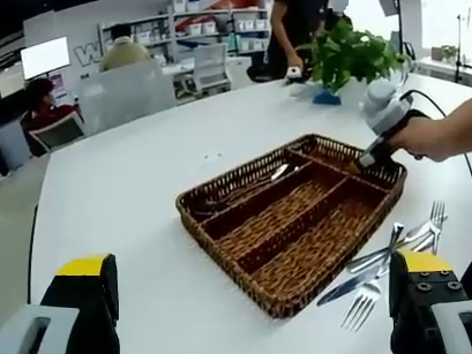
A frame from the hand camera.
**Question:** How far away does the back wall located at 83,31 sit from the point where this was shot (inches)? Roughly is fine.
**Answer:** Somewhere near 143 in.

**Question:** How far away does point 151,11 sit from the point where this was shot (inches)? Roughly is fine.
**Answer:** Somewhere near 162 in.

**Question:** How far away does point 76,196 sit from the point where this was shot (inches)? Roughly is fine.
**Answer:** Somewhere near 20 in.

